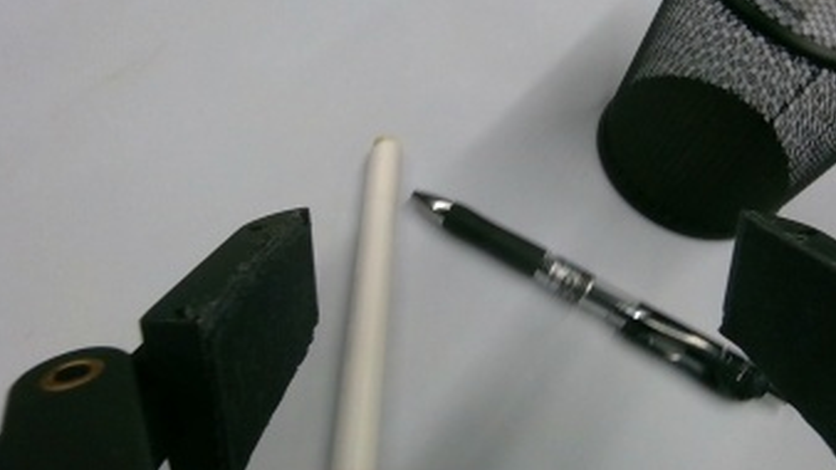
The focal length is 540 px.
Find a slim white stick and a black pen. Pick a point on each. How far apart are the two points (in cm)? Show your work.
Slim white stick: at (352, 468), depth ≈ 15.6 cm
Black pen: at (646, 327), depth ≈ 18.5 cm
Difference in the image plane ≈ 10.1 cm
Depth difference = 18.5 − 15.6 = 2.9 cm
Total distance = √(difference in the image plane² + depth difference²) = √(10.1² + 2.9²) = 10.5 cm
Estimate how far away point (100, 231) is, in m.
0.191
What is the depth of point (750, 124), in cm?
16.5
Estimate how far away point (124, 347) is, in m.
0.171
